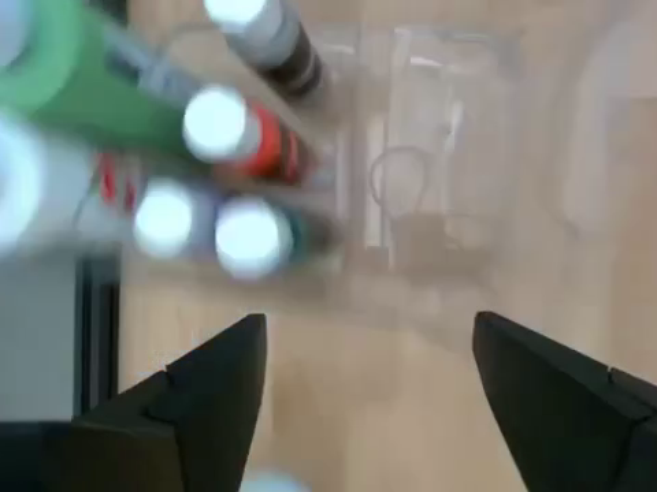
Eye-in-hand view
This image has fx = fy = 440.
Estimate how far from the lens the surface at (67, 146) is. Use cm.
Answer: 16.0 cm
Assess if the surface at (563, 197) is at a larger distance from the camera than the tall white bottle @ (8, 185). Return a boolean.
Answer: true
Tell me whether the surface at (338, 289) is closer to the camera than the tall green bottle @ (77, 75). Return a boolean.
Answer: false
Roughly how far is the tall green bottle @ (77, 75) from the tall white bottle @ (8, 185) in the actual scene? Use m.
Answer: 0.042 m
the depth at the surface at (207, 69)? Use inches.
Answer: 10.6 in
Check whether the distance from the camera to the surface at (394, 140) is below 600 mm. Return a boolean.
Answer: true
